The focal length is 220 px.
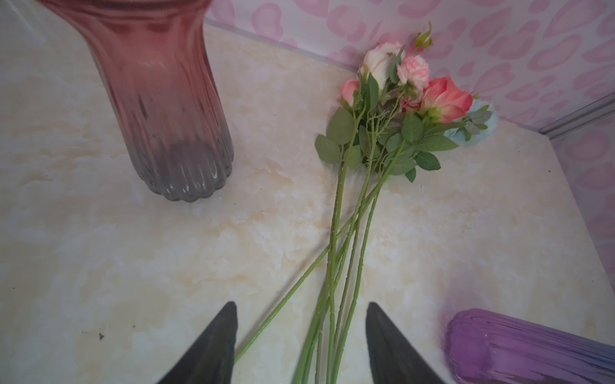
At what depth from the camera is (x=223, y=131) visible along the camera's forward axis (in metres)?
0.21

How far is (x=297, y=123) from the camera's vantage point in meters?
0.35

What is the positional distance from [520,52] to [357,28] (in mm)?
329

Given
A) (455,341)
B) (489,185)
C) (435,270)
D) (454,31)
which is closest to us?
(455,341)

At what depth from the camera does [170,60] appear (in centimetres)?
11.6

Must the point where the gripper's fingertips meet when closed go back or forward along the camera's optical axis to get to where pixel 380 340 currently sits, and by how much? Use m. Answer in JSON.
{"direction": "back", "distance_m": 0.017}

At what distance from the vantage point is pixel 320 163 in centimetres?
33.4

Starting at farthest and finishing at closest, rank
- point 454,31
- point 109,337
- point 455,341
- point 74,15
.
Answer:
1. point 454,31
2. point 455,341
3. point 109,337
4. point 74,15

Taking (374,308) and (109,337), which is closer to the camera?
(374,308)

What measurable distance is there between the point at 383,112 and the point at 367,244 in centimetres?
19.3

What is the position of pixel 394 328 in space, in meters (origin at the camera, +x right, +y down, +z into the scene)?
(0.033, 0.045, 0.076)

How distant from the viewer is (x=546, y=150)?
0.55m

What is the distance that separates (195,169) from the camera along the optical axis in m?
0.21

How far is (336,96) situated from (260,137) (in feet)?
0.56

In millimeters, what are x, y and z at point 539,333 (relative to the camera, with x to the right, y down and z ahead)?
(253, 139, 226)

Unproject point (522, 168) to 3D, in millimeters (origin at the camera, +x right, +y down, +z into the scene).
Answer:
(510, -50, 490)

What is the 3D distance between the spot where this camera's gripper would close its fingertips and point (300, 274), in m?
0.18

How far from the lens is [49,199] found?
0.22 metres

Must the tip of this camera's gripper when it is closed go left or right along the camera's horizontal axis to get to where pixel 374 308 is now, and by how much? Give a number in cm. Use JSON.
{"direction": "right", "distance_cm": 3.2}

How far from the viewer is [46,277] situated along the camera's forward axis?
20.2 centimetres

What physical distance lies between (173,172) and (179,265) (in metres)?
0.10

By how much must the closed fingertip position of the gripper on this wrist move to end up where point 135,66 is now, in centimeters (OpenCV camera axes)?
(-8.4, -11.2, 1.7)

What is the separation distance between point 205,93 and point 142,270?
185 millimetres

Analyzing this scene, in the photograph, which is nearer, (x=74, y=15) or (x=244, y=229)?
(x=74, y=15)

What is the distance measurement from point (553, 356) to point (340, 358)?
20.4 cm

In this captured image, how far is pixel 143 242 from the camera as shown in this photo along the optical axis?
0.23m

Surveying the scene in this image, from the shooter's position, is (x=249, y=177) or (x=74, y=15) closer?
(x=74, y=15)
